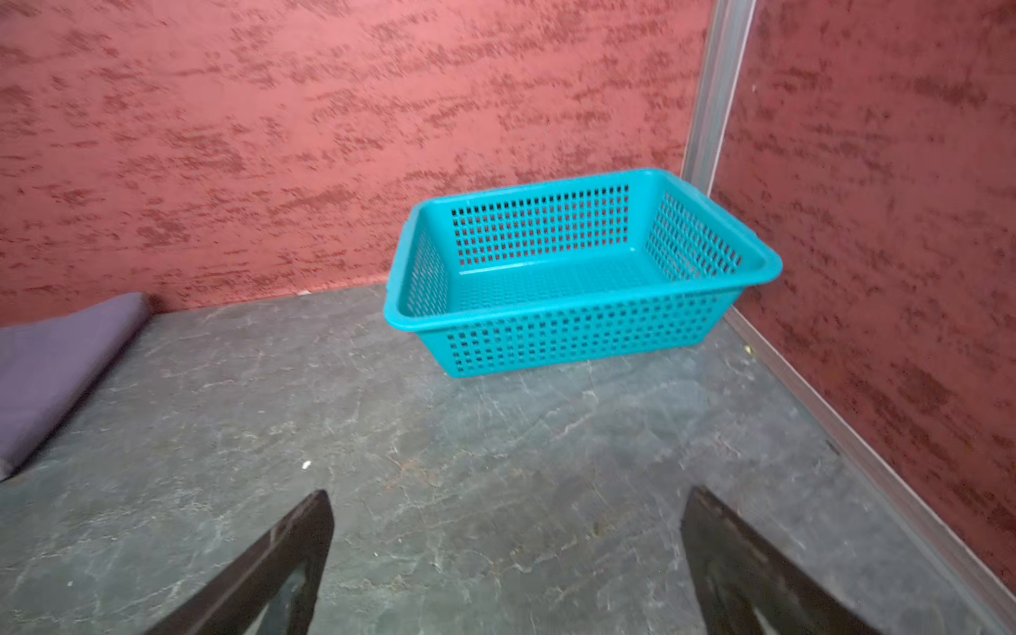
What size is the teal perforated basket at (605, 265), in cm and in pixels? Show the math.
Physical span ≈ 34.9 cm
Opposite edges: (387, 296), (764, 243)
Apparent span = √((764 − 387)² + (296 − 243)²) = 381 px
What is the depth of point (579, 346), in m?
0.358
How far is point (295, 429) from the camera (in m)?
0.359
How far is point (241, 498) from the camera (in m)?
0.309
